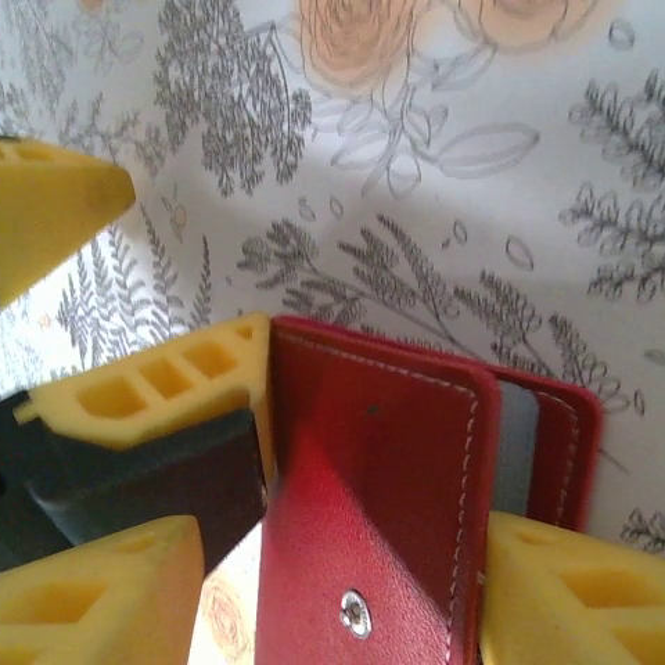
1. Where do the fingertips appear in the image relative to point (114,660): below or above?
above
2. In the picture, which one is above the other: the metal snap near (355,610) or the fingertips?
the fingertips
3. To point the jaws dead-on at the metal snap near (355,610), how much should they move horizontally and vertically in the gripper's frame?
right by 0.2 inches, down by 1.2 inches
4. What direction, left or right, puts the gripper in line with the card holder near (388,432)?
right
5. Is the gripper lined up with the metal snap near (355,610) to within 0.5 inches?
no
